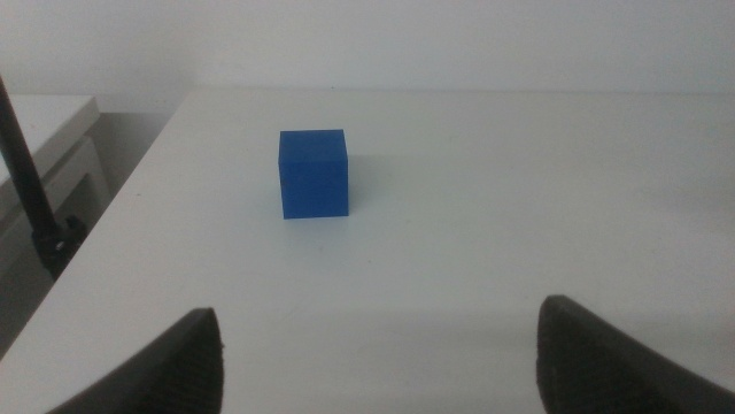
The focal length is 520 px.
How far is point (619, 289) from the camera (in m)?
0.339
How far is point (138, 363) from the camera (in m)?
0.091
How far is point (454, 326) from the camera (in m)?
0.313
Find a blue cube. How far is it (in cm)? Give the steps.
Pixel: (312, 151)
Endpoints: (311, 130), (315, 216)
Size in pixels = √((315 − 311)² + (216 − 130)²) = 86 px
Real size ≈ 6.8 cm
Depth = focal length × real size ÷ size in pixels = 520 × 6.8 ÷ 86 = 41.1 cm
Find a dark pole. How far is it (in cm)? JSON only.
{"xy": [57, 240], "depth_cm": 45.0}
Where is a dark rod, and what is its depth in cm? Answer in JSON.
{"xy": [16, 154], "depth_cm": 41.5}
